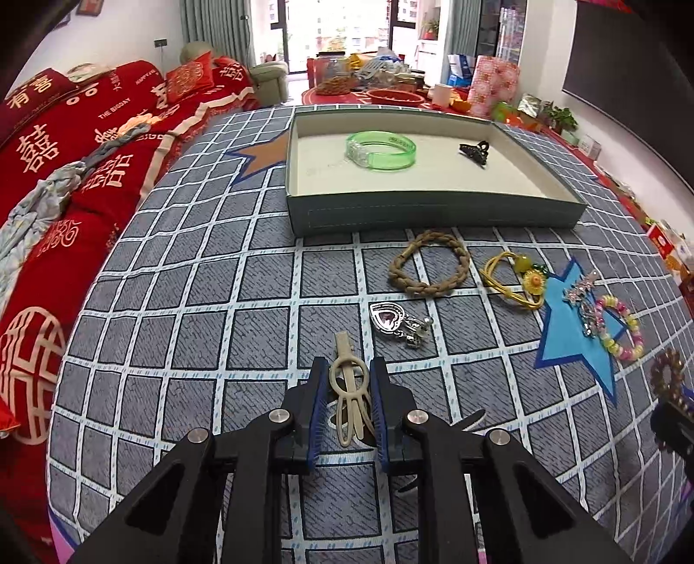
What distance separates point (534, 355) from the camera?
132mm

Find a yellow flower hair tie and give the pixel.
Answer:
(517,277)

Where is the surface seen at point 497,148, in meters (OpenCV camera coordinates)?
(0.217, -0.219, 0.305)

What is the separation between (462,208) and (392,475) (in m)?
0.177

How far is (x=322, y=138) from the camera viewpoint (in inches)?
11.38

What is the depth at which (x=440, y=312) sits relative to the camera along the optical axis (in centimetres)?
14.9

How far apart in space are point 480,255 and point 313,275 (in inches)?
4.70

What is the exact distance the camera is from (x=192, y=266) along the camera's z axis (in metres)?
0.171

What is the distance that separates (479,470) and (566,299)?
164 millimetres

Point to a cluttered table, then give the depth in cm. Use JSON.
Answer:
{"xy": [369, 83], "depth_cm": 90.2}

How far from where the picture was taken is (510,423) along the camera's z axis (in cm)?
11.0

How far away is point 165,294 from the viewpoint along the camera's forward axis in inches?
6.18

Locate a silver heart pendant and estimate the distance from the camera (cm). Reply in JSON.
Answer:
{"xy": [396, 323], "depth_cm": 14.2}

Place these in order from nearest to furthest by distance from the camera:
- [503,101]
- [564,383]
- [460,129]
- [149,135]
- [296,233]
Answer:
[564,383] → [296,233] → [460,129] → [149,135] → [503,101]

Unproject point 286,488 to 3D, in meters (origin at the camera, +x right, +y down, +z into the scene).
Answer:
(-0.028, 0.085, 0.095)

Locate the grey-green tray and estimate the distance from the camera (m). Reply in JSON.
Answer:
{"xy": [434, 214], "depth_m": 0.180}

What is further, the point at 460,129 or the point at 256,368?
the point at 460,129

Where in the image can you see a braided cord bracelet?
[428,270]

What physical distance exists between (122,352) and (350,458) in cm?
15.9

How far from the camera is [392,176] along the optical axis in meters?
0.230

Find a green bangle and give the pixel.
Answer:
(382, 150)

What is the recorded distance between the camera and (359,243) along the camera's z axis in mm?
181
